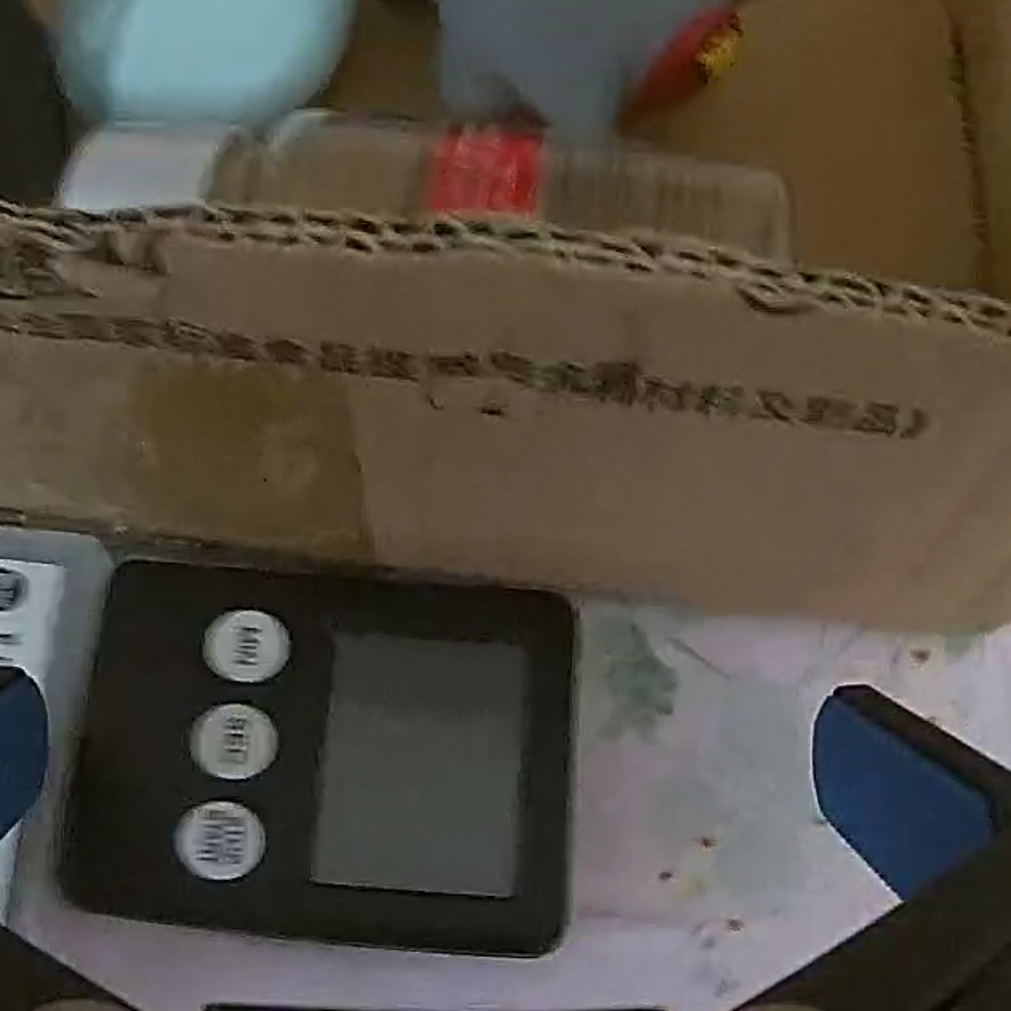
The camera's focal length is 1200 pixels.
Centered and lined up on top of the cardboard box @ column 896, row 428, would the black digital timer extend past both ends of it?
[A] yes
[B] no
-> B
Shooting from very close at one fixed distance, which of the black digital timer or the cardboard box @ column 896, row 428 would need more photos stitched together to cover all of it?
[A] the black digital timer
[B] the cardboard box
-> B
